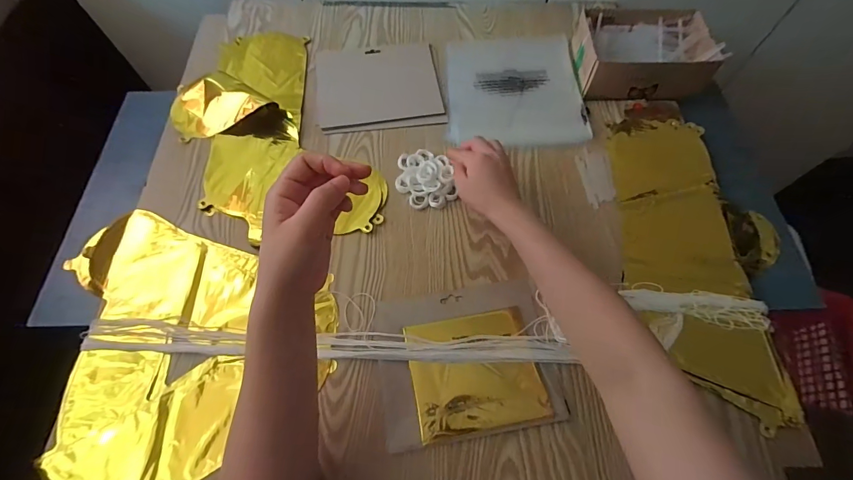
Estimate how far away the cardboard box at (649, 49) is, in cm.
60.2
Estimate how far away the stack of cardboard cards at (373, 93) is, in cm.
62.1
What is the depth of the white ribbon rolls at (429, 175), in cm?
54.2
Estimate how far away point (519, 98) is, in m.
0.616
